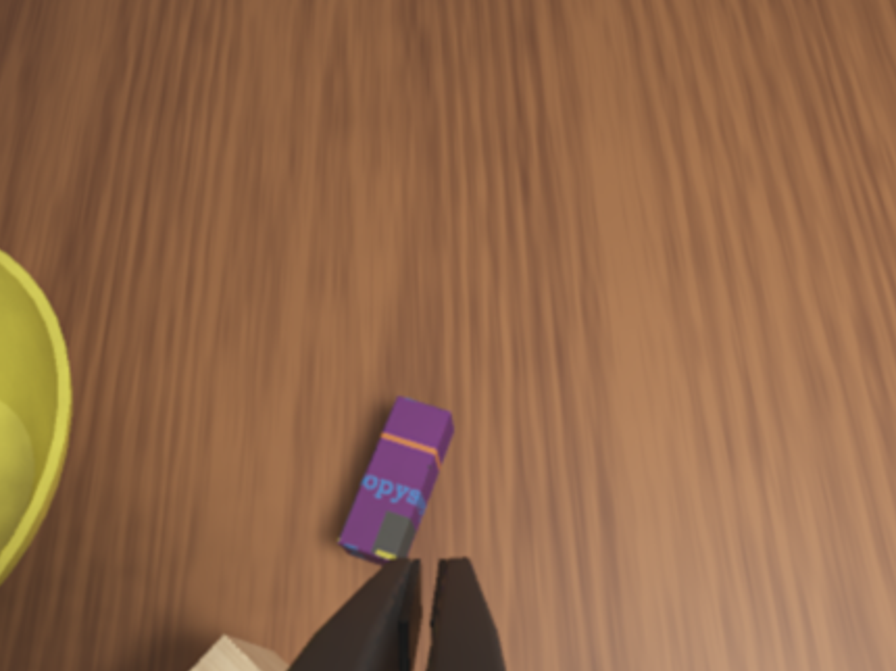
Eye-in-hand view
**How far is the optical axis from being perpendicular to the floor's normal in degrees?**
Roughly 63 deg.

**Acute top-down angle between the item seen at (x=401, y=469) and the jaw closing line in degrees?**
Roughly 70 deg.

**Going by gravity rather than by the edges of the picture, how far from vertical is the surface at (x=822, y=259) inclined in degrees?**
Roughly 90 deg.

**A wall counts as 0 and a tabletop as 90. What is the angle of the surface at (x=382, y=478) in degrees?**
Roughly 90 deg.

